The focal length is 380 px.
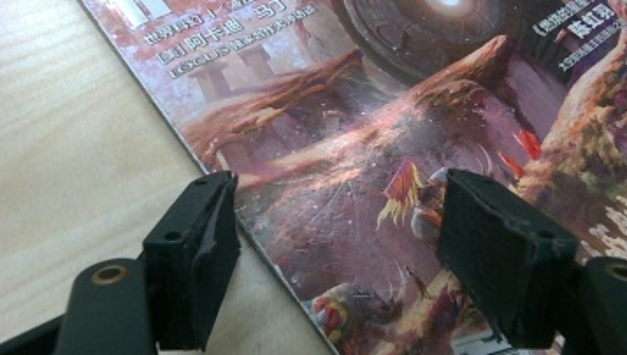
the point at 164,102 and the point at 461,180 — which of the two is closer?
the point at 461,180

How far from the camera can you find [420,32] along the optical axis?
15.1 cm

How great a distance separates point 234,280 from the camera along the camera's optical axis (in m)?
0.105

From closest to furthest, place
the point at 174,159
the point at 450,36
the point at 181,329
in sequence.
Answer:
the point at 181,329, the point at 174,159, the point at 450,36

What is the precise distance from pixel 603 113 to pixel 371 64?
0.294 ft

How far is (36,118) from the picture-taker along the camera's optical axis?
119mm

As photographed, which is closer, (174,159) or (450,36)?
(174,159)

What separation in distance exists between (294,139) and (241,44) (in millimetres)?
44

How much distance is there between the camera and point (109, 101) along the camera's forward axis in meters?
0.126

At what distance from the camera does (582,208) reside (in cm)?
11.0

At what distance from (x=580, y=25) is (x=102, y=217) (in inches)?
7.88

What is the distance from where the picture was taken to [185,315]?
67 millimetres

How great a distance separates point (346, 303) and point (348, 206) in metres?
0.028

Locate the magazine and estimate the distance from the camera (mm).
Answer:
(394, 136), 129 mm

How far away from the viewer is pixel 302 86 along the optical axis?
133 millimetres

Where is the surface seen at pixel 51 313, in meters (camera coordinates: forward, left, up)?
(0.095, 0.066, -0.035)

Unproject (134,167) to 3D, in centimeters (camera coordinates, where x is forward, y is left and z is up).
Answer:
(11.6, 5.5, 0.3)

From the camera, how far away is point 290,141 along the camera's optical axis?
0.405 ft
